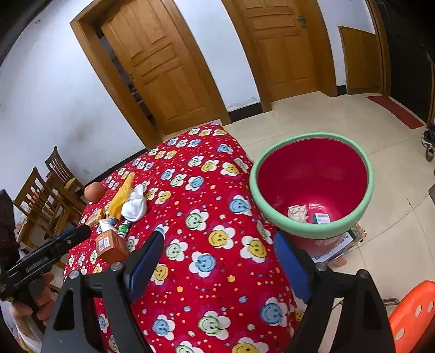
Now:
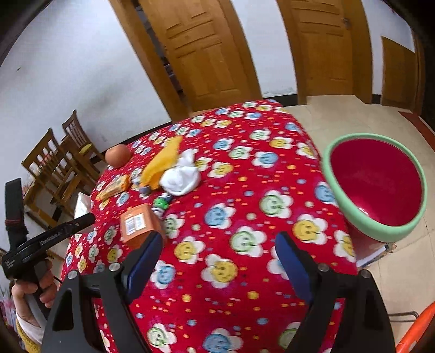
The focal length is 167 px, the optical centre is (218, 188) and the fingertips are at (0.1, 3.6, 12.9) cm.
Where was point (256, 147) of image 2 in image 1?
[189, 174]
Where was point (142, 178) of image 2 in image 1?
[109, 211]
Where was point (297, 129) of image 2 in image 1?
[226, 150]
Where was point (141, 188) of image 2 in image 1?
[111, 219]
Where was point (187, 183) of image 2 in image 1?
[138, 211]
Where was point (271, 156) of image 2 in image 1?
[199, 180]
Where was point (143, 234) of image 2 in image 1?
[109, 250]
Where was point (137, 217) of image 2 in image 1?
[105, 239]
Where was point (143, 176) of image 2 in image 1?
[109, 209]
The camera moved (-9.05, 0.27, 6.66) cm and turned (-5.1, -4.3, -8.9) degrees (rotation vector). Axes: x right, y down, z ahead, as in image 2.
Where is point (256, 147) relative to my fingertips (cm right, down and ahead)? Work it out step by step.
In image 1: (189, 174)
Lens distortion: small
Corrected for the turn = (189, 174) rotated by (5.1, 4.3, 8.9) degrees = (205, 156)
Disparity in x = 205 - 256 = -51 px
Pixels from centre = 205 - 218 = -13 px
Depth = (focal length * move right - pixels from centre * move ahead) / disparity = (167 * (-9.05) - (-13) * 6.66) / (-51) = (-1511.35 - (-86.58)) / (-51) = -1424.77 / (-51) = 27.9 cm
Right of the camera ≈ 6.6 cm
Down from the camera ≈ -7.1 cm
From the fingertips = (right, down, depth) - fingertips = (6.6, -7.1, 27.9) - (0.1, 3.6, 12.9) = (6.5, -10.7, 15.0) cm
Between the fingers? no
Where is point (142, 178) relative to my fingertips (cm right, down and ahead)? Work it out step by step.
In image 1: (109, 211)
Lens distortion: too large to triangulate
Depth ≈ 25.9 cm
Right of the camera ≈ -12.7 cm
Down from the camera ≈ -1.7 cm
From the fingertips = (right, down, depth) - fingertips = (-12.7, -1.7, 25.9) - (0.1, 3.6, 12.9) = (-12.8, -5.3, 13.0) cm
Between the fingers? no
